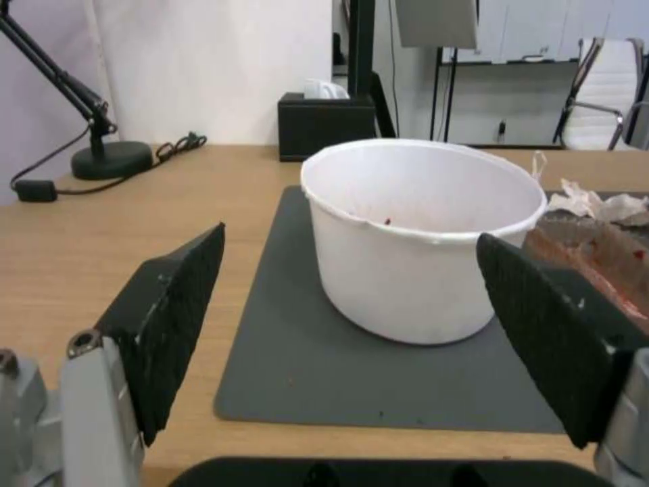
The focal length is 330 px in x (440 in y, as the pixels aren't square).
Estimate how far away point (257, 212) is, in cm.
51.6
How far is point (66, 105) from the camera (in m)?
0.773
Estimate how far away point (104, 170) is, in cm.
61.3
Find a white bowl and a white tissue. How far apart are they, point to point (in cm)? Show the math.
White bowl: at (402, 208), depth: about 42.8 cm
White tissue: at (627, 210), depth: about 45.1 cm
Gap across the image: about 31.8 cm
Depth gap = 45.1 - 42.8 = 2.3 cm
Total distance = sqrt(gap across the image^2 + depth gap^2) = sqrt(31.8^2 + 2.3^2) = 31.9 cm
